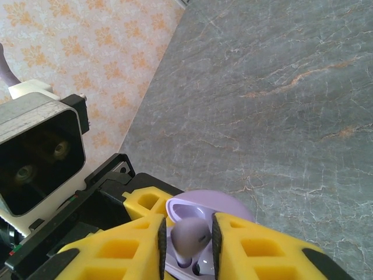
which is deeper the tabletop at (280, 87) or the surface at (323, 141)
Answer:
The tabletop at (280, 87), I'd say.
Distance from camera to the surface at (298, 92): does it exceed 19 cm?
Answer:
yes
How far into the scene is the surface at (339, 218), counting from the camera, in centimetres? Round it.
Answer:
25 cm.
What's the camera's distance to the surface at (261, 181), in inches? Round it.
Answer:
13 in, roughly.
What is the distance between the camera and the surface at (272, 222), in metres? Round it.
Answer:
The surface at (272, 222) sits about 0.30 m away.
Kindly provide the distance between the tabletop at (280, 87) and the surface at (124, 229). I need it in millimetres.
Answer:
It's about 353 mm.
